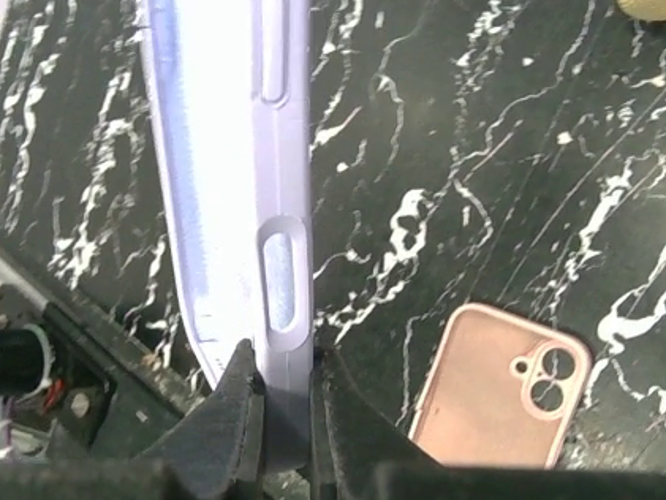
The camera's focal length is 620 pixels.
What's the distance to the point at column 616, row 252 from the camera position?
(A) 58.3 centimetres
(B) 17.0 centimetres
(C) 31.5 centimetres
C
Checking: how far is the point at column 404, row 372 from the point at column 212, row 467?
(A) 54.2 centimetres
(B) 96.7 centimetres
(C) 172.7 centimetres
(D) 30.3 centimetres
D
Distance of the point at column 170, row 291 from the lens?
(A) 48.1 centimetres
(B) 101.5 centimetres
A
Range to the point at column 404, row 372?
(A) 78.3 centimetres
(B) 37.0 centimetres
B
